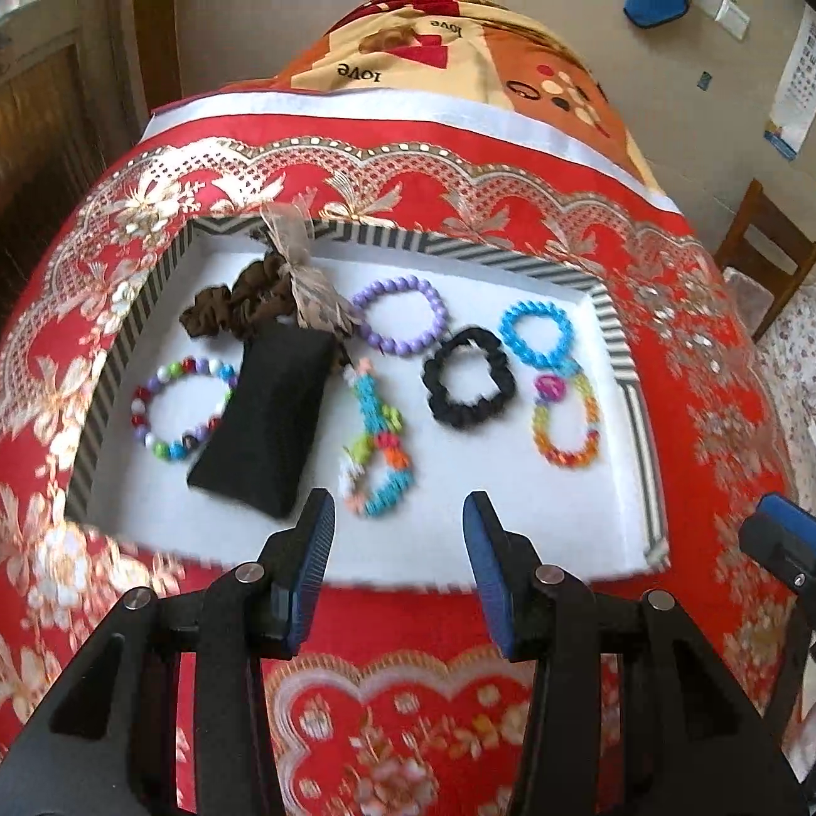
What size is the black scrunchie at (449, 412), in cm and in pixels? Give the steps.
Real span ~ 5.8 cm
Edge pixels: (452, 336), (482, 422)
Apparent span = sqrt((482 - 452)**2 + (422 - 336)**2) = 91 px
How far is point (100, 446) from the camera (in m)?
0.167
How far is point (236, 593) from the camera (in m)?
0.070
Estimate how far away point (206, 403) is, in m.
0.211
